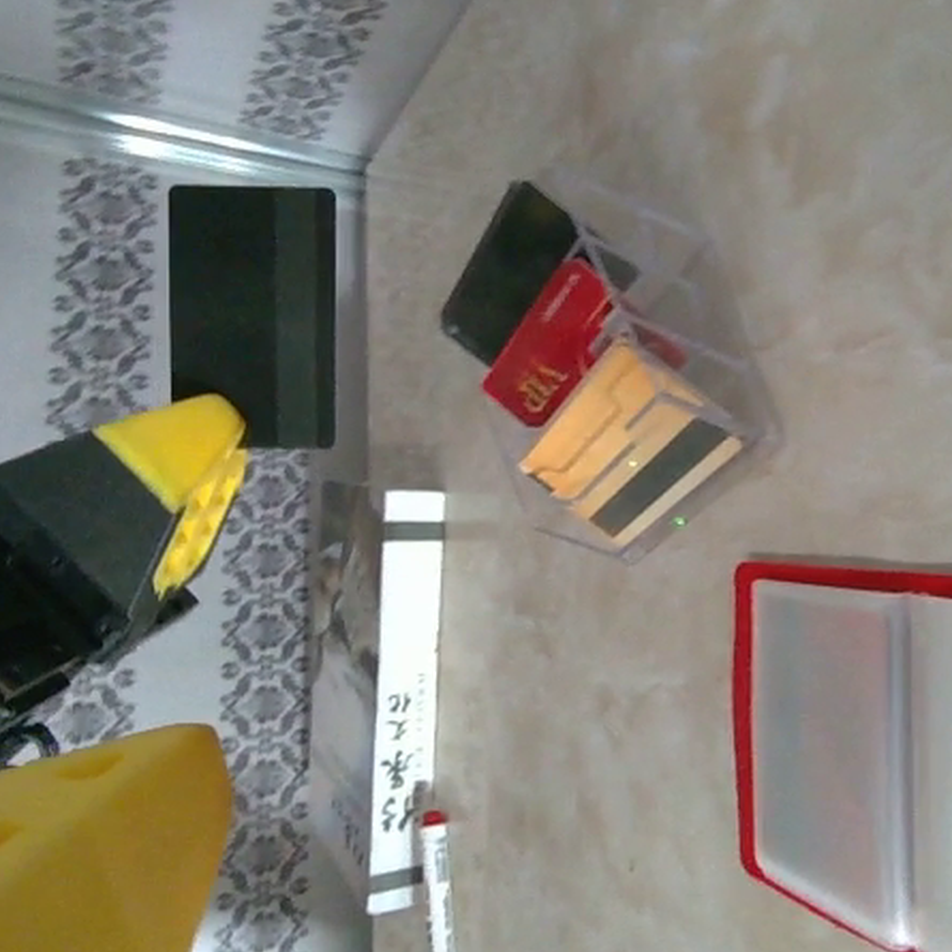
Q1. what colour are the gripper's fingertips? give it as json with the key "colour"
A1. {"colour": "yellow"}

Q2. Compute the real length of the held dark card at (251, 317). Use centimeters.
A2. 8.5

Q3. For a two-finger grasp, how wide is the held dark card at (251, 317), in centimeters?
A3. 5.3

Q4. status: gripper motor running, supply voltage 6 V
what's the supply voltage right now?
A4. the supply voltage is 6 V.

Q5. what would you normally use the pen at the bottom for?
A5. it's normally used for writing or drawing.

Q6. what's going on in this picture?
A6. a robot gripper with yellow fingertips is by a dark card, next to a clear holder full of cards, a book, a pen and a red-edged container on a marbled surface.

